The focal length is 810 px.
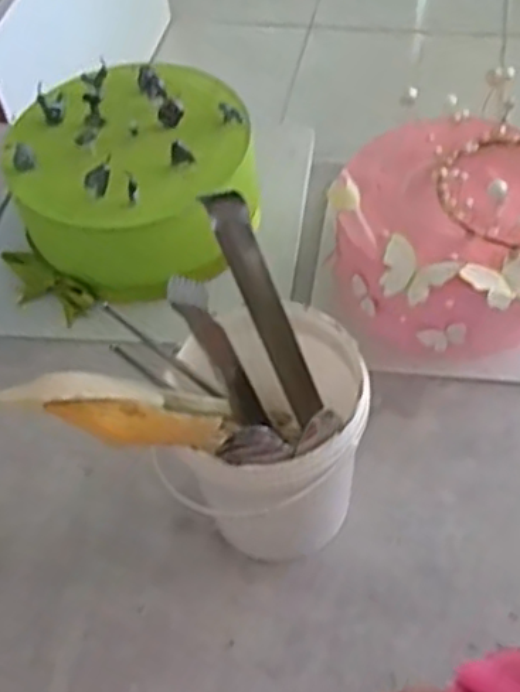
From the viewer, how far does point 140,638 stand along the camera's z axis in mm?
500

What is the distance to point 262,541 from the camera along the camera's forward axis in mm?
530

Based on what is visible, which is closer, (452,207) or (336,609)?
(336,609)

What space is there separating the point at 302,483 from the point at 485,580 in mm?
167

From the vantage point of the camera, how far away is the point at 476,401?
57.8 cm

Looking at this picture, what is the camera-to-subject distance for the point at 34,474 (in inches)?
22.64

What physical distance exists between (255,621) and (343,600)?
0.057 m

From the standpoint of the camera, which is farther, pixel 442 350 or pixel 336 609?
pixel 442 350

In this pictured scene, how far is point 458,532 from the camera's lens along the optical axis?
0.521 meters

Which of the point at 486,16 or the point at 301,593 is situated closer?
the point at 301,593

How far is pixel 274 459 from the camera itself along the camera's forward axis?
405 mm

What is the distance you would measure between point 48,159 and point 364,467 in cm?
33.6

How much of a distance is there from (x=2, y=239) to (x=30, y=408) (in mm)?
198

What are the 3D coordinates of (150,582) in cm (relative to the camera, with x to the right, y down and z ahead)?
(-7.1, 15.5, 52.1)

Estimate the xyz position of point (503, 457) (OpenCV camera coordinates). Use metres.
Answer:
(0.169, 0.078, 0.550)

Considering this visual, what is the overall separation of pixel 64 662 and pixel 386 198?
15.17 inches

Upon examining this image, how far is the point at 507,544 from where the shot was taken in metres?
0.511

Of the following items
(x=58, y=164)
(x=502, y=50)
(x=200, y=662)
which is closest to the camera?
(x=200, y=662)

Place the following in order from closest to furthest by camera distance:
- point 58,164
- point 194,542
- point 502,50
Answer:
point 194,542 → point 58,164 → point 502,50

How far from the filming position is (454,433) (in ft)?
1.853

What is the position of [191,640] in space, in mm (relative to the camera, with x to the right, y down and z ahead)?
(-42, 184, 496)

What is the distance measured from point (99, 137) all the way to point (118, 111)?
0.155 ft

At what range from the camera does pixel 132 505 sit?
0.549 m
